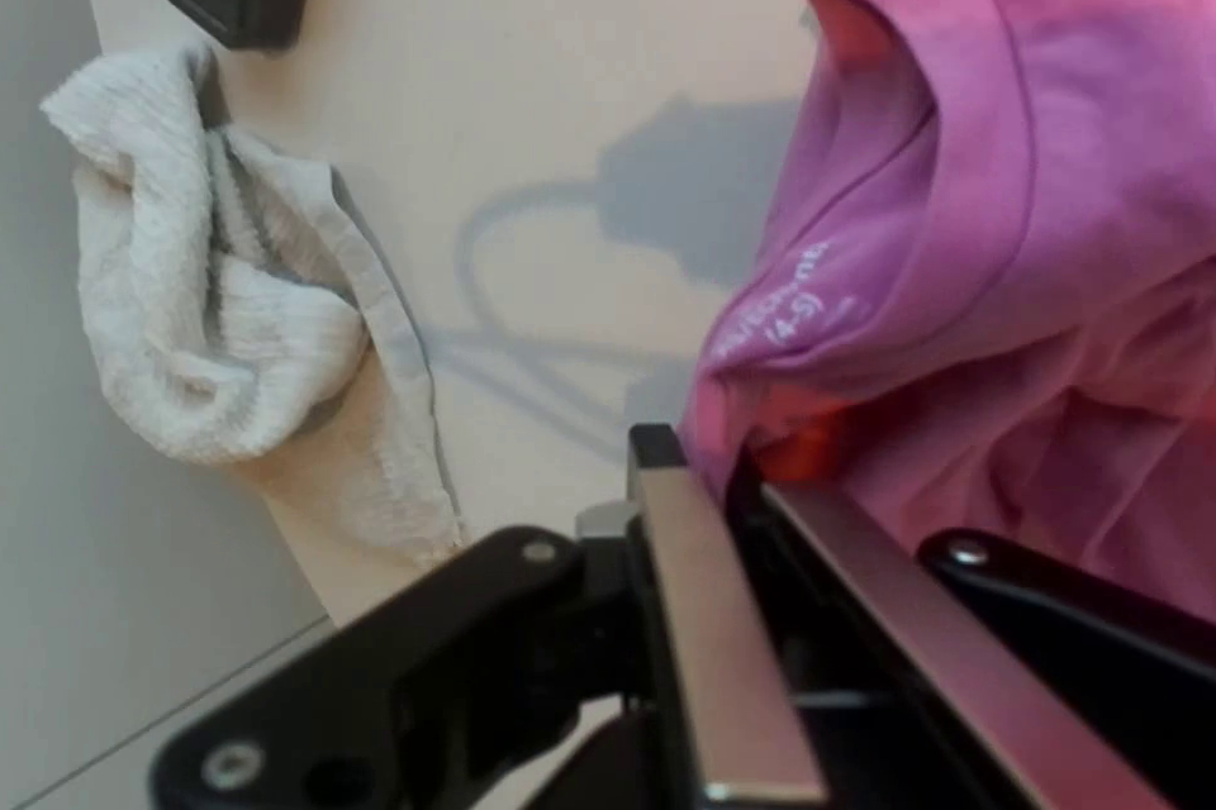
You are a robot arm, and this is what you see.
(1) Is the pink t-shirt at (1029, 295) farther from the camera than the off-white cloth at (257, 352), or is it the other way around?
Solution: The off-white cloth.
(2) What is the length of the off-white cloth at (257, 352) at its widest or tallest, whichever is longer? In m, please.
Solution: Approximately 0.205 metres.
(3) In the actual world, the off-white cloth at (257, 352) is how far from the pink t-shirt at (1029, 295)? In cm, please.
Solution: Approximately 30.8 centimetres.
